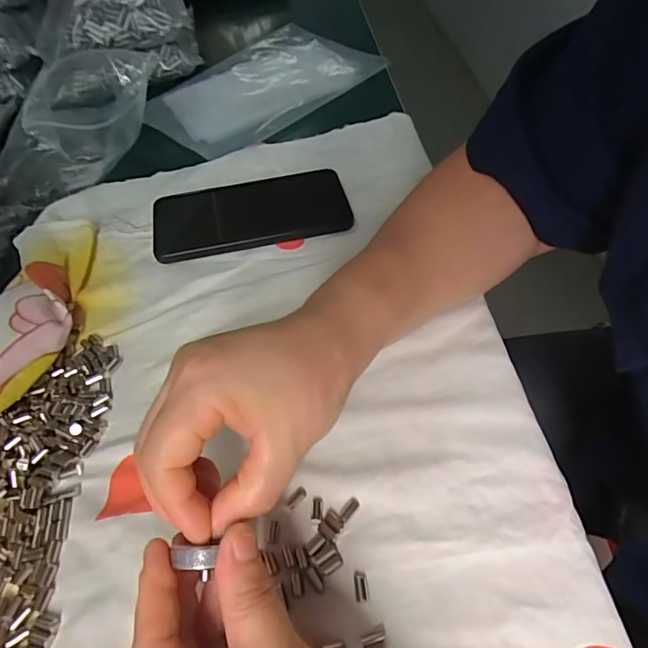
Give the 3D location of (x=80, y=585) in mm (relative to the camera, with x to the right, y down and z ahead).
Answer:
(-125, 134, 239)

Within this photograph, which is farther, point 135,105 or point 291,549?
point 135,105

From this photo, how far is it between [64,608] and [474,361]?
26.2 centimetres

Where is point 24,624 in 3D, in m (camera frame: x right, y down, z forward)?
(-0.146, 0.147, 0.228)

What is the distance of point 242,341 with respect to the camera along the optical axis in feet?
0.65

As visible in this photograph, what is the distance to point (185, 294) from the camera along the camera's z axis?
0.36 m

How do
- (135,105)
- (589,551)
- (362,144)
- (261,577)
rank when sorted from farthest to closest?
(362,144), (135,105), (589,551), (261,577)

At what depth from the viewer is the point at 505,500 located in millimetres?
243

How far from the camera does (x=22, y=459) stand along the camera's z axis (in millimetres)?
277

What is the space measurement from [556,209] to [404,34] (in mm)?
1036

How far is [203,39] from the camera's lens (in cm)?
79.5

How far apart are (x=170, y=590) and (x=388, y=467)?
126 mm

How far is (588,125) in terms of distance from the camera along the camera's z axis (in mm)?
234

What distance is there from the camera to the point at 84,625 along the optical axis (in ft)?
0.75

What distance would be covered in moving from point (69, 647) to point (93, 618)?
0.046ft

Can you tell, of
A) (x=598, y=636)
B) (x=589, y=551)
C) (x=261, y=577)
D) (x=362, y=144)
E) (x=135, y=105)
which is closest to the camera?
(x=261, y=577)

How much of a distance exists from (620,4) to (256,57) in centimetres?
48.3

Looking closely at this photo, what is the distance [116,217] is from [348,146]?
0.23m

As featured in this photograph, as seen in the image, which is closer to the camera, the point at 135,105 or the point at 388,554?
the point at 388,554

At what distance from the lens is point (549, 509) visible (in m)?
0.24

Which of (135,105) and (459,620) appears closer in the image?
(459,620)

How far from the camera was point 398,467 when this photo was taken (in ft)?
0.85

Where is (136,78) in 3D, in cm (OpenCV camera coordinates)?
(-16.9, -22.2, 42.1)
